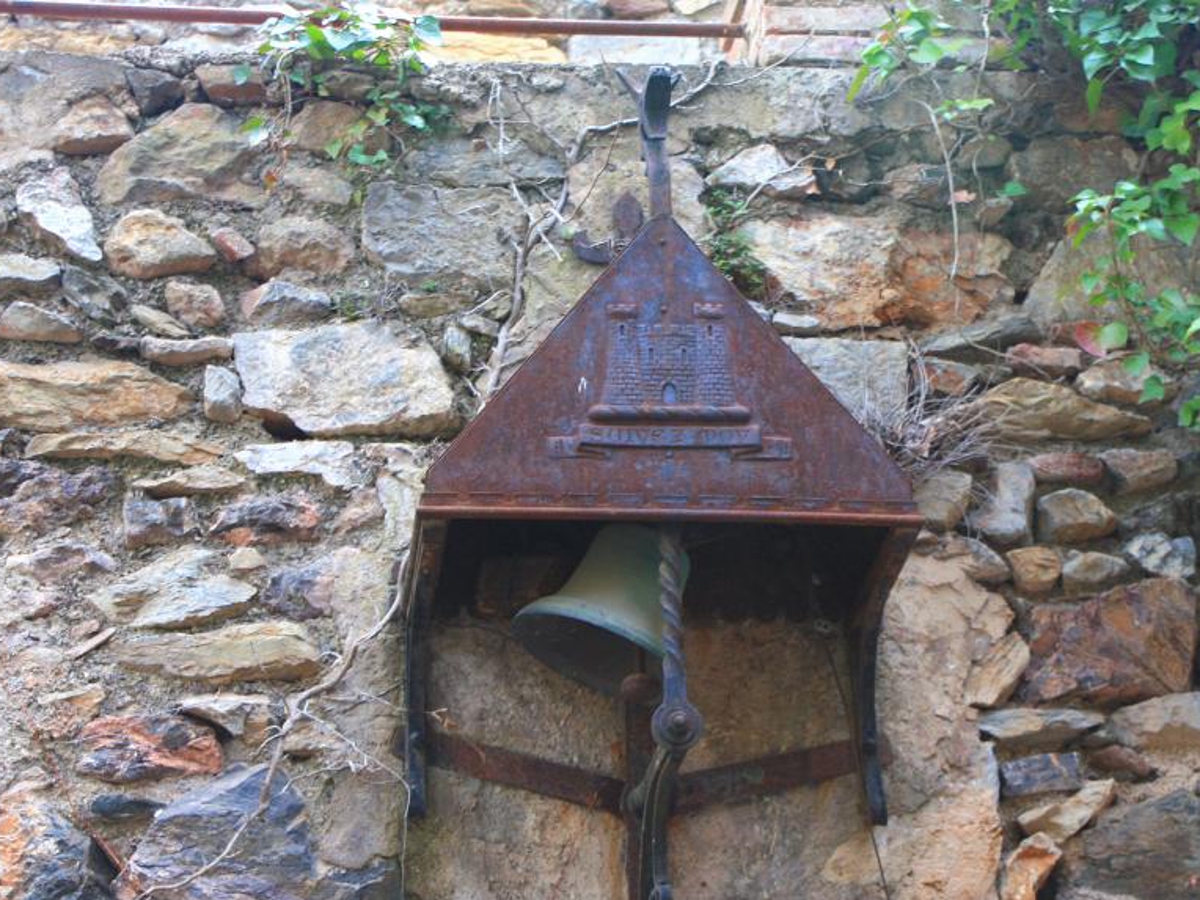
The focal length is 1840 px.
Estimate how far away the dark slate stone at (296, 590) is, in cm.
268.2
